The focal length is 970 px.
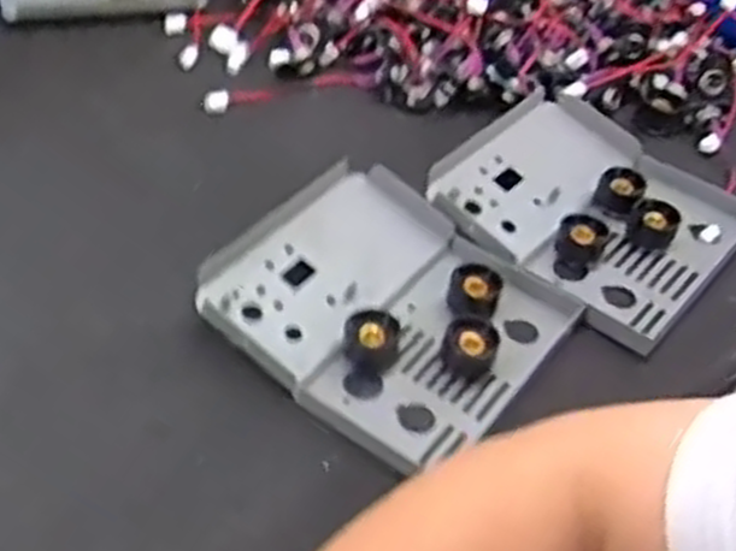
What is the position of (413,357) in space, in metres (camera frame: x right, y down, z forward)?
(0.025, 0.046, 0.540)

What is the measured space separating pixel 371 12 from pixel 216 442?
40.1 centimetres

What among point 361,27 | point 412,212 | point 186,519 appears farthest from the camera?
point 361,27

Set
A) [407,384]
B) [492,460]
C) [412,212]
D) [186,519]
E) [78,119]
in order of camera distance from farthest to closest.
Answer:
[78,119] → [412,212] → [407,384] → [186,519] → [492,460]

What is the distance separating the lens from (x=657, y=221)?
0.63 metres

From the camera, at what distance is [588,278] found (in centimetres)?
60.5

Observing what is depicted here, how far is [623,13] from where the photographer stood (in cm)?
76.7

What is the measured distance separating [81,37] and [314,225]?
0.28 m

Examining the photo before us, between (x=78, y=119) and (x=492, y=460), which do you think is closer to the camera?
(x=492, y=460)

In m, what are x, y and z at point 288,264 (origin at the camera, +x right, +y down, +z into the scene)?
(-0.045, -0.007, 0.552)

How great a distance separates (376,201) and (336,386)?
138 millimetres

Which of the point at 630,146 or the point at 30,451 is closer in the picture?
the point at 30,451

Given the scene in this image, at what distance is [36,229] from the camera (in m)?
0.58

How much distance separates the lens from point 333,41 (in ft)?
2.47

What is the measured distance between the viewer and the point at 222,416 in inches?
19.60

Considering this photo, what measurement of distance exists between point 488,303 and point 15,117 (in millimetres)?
348

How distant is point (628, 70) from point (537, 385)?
299mm

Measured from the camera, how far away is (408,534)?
34.9cm

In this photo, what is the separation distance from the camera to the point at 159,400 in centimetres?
50.0

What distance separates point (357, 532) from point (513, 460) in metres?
0.06

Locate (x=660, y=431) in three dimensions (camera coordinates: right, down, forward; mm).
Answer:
(107, 57, 358)

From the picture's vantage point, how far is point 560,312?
1.927 ft

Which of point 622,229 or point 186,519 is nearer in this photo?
point 186,519
